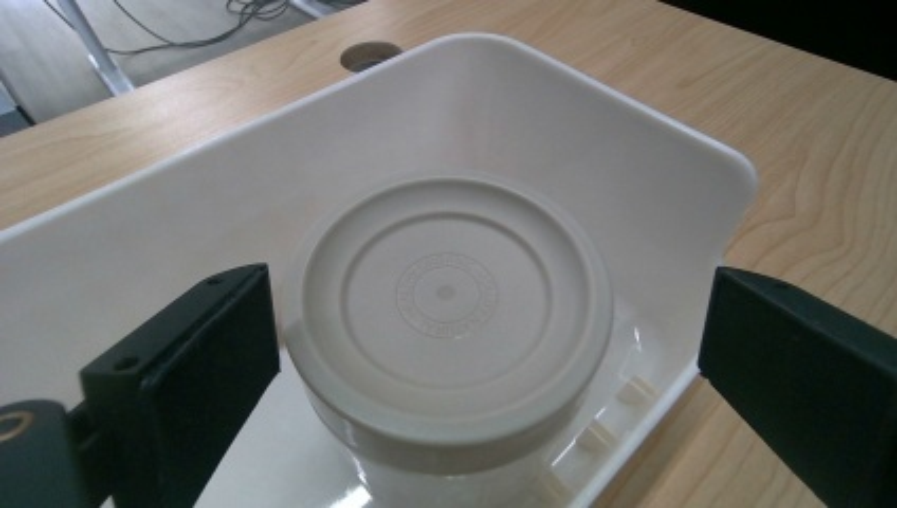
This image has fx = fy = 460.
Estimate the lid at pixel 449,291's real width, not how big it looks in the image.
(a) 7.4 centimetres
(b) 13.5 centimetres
a
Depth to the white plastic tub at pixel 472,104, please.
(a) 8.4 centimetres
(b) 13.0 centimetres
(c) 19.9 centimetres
c
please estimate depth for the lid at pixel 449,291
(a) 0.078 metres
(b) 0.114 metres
b
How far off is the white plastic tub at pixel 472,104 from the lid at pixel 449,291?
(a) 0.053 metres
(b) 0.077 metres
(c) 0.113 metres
c
